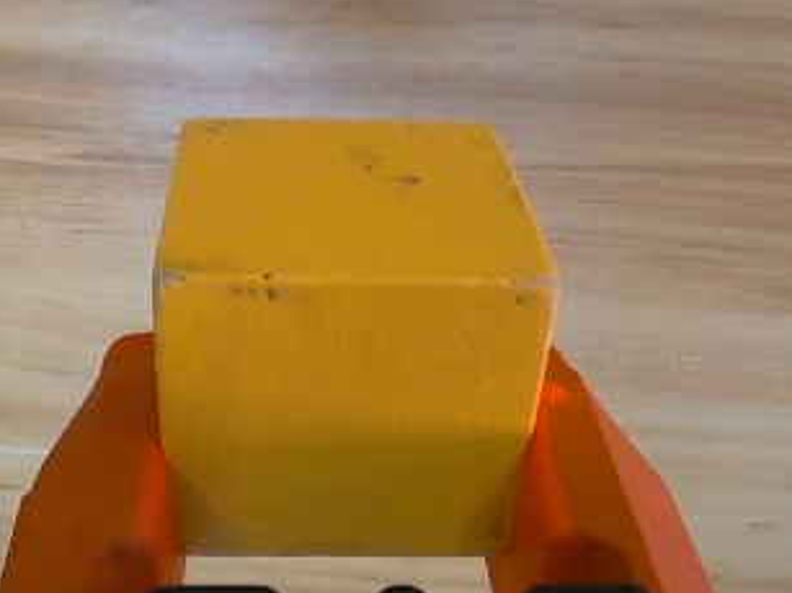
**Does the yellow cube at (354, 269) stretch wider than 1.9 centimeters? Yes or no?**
yes

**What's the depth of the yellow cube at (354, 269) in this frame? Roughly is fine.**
11 centimeters

